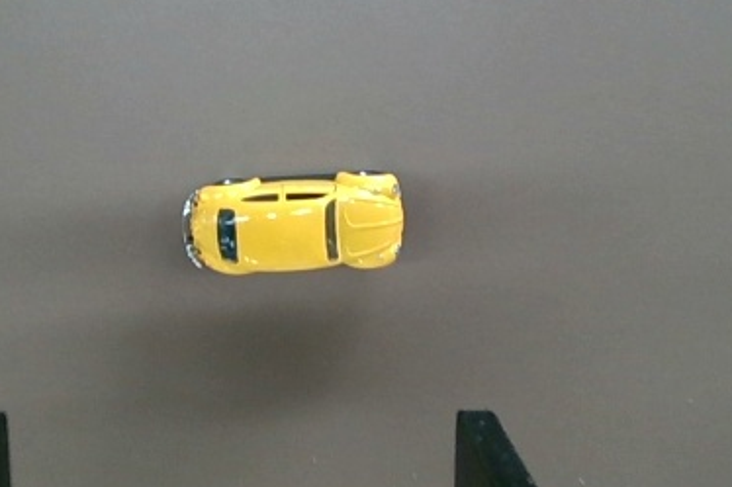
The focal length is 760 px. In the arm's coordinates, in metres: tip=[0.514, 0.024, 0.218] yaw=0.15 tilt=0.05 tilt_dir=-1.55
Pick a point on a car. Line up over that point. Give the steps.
Car: at (292, 225)
Spot straight below the gripper: (263, 209)
Error right in the image ≈ 0.014 m
Error up in the image ≈ -0.007 m
Image right, in the arm's axes = (cos(yaw), sin(yaw)) = (cos(0.15), sin(0.15)) = (0.989, 0.149)
Image up, in the arm's axes = (-sin(yaw), cos(yaw)) = (-0.149, 0.989)
Move = error right · image right + error up · image up = 0.014 · (0.989, 0.149) + (-0.007) · (-0.149, 0.989) = (0.015, -0.005) m
Goal = tip + move = (0.514, 0.024) + (0.015, -0.005) = (0.529, 0.019) m
Distance to move = √(0.015² + (-0.005)²) = 0.016 m
Lined up already (within 0.02 m)? 0.016 < 0.02, so yes
